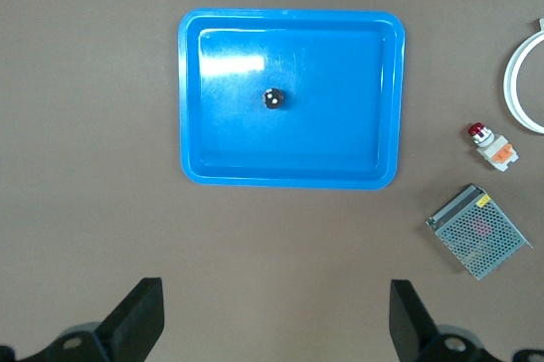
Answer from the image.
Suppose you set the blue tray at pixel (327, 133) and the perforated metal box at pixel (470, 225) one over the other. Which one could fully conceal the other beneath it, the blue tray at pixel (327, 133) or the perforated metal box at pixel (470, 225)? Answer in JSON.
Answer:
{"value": "the blue tray"}
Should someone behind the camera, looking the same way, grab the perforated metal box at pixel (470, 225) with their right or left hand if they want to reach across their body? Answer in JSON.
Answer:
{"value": "left"}
